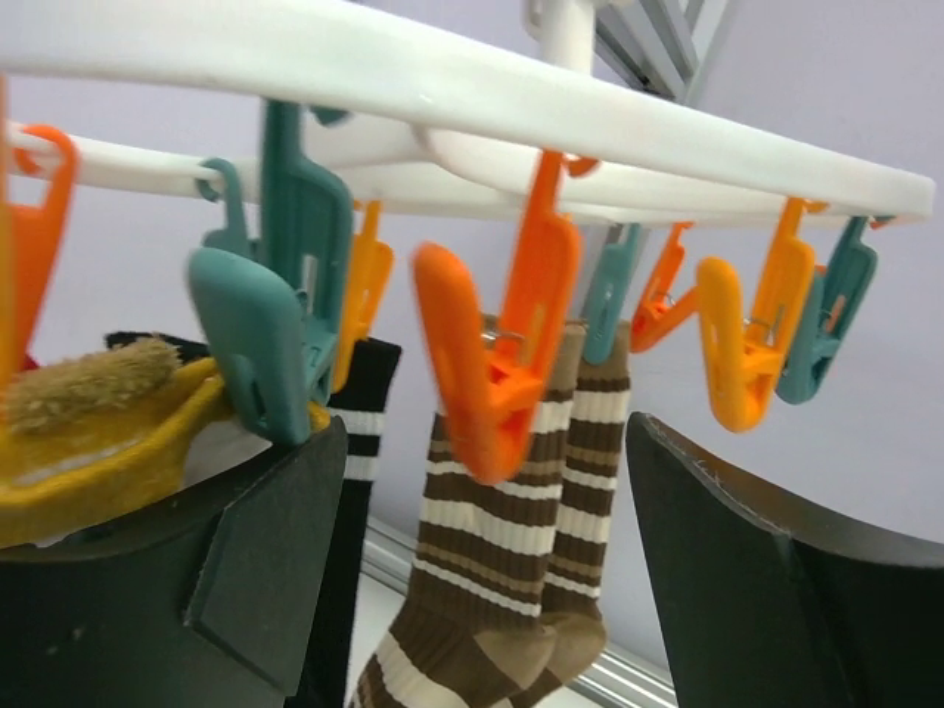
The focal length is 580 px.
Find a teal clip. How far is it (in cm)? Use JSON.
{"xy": [837, 291], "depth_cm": 19.9}
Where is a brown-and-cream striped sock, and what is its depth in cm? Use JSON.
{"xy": [466, 642], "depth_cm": 30.8}
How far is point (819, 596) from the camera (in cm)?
6.2
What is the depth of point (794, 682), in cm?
7.0
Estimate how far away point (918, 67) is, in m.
0.360
